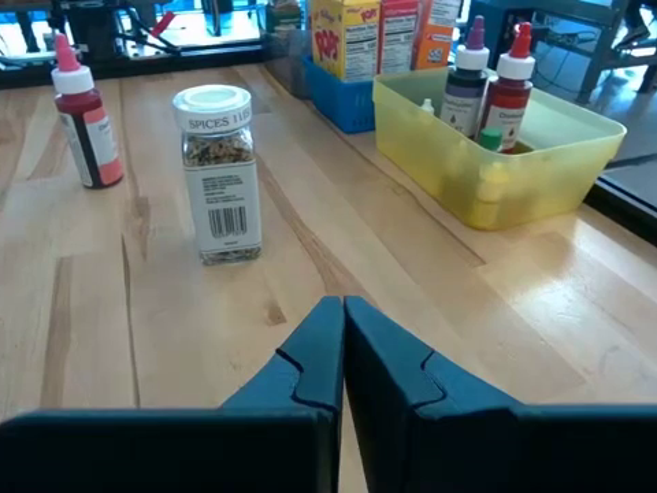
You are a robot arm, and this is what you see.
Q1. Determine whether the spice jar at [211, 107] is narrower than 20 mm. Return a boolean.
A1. False

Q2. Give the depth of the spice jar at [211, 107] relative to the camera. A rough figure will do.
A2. 242 mm.

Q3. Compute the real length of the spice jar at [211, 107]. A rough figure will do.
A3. 112 mm.

